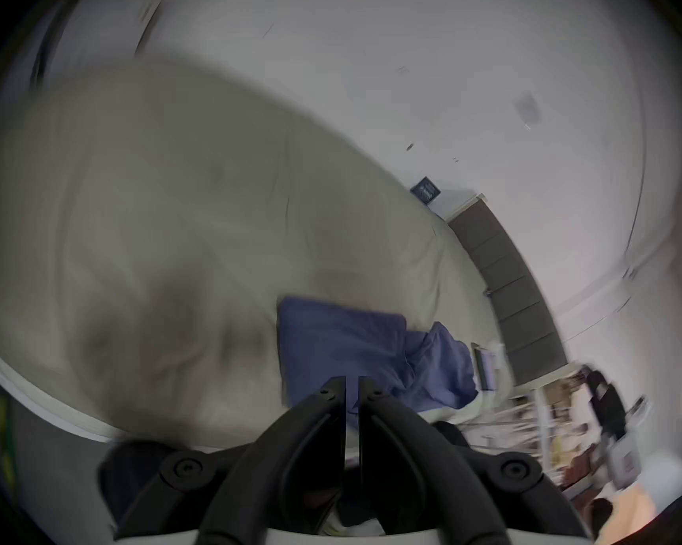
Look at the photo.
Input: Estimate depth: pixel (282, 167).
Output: Estimated at 411 millimeters.
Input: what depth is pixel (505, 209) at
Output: It's roughly 1447 millimeters from the lens.
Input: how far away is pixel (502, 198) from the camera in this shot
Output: Its depth is about 1386 millimeters.
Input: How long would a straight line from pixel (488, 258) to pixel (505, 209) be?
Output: roughly 797 millimeters
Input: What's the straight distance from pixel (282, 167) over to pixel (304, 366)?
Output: Estimated: 370 millimeters.
